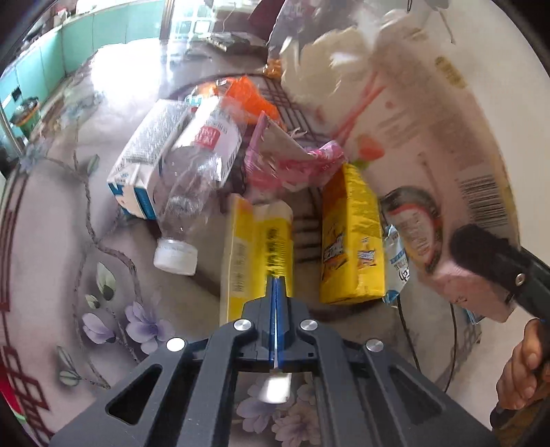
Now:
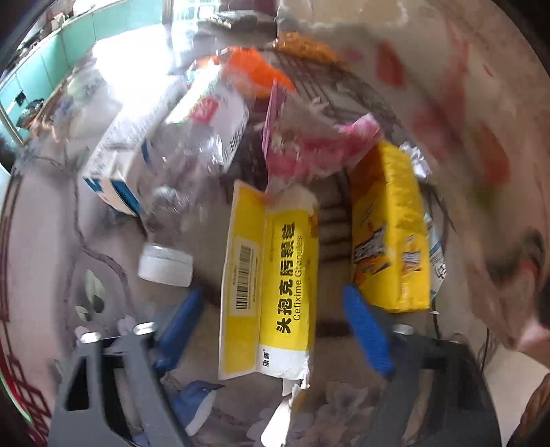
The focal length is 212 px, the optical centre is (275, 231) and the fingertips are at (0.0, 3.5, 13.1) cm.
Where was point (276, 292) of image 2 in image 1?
[263, 279]
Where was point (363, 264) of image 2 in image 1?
[329, 262]
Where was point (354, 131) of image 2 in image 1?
[322, 154]
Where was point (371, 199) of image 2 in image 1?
[336, 211]
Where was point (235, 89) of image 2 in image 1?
[232, 119]
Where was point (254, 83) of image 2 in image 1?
[246, 112]
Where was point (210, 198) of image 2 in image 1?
[211, 207]
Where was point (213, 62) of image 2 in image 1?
[213, 91]
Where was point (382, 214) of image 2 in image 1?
[342, 222]
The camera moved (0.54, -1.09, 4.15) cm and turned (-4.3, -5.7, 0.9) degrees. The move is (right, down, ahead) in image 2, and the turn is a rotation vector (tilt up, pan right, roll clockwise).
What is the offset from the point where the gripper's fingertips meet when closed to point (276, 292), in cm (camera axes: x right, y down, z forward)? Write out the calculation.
Match in image 1: (263, 279)
Lens distortion: small
With the camera's turn undone = (263, 279) rotated by (4.3, 5.7, -0.9) degrees = (285, 263)
Disparity in y = 263 - 292 = -29 px
Pixels from centre = 263 - 231 = 32 px
Depth = (focal length * move down - pixels from centre * move ahead) / disparity = (212 * (-1.09) - 32 * 4.15) / (-29) = (-231.08 - 132.8) / (-29) = -363.88 / (-29) = 12.5 cm
Right of the camera: about 0.0 cm
Down from the camera: about 3.8 cm
From the fingertips = (right, down, depth) - fingertips = (0.0, 3.8, 12.5) - (0.0, 3.5, 13.1) = (0.0, 0.3, -0.6) cm
Is that point where the fingertips would close? yes
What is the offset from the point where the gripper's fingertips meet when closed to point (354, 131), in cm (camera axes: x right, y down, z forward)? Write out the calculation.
Match in image 1: (322, 154)
Lens distortion: too large to triangulate
Estimated depth: about 13.6 cm
Right of the camera: about 5.9 cm
Down from the camera: about -7.4 cm
From the fingertips = (right, down, depth) - fingertips = (5.9, -7.4, 13.6) - (0.0, 3.5, 13.1) = (5.9, -10.9, 0.5) cm
Is that point where the fingertips would close? no
